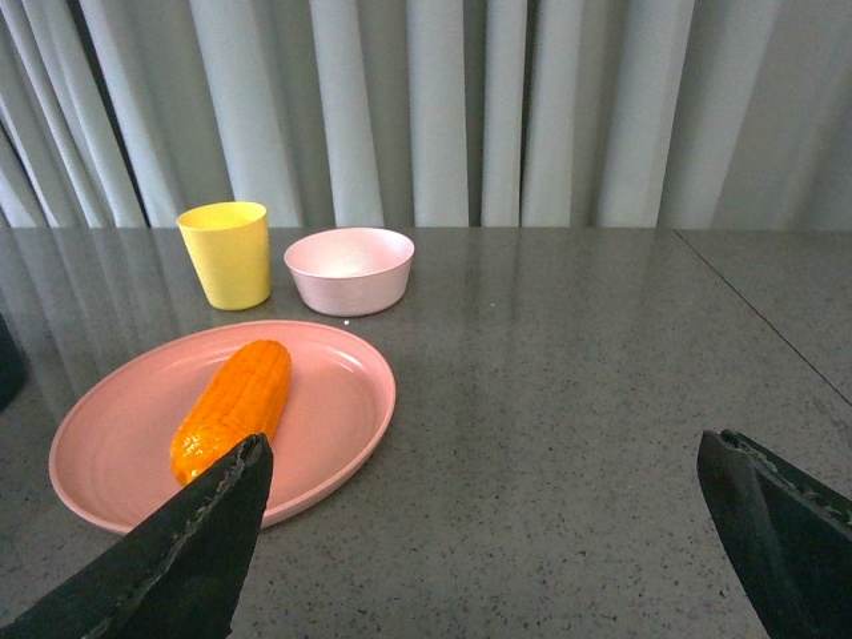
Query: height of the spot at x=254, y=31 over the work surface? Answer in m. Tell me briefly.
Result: It's 0.230 meters up.
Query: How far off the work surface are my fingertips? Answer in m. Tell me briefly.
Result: The tips are 0.163 meters up.
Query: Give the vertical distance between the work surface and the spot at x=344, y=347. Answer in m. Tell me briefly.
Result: It's 0.021 meters up.
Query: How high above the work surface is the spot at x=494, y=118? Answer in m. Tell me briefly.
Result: Its height is 0.136 meters.
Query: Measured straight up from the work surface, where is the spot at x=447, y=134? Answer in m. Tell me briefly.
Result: Its height is 0.117 meters.
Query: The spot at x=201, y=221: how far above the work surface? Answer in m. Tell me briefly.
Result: Its height is 0.077 meters.
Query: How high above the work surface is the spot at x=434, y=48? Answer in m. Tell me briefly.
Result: Its height is 0.211 meters.
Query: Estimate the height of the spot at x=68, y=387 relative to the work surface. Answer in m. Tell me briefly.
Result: It's 0.000 meters up.
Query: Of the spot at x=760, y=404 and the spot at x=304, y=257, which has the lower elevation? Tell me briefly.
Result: It's the spot at x=760, y=404.
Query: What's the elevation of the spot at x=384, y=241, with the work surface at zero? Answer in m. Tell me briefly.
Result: Its height is 0.039 meters.
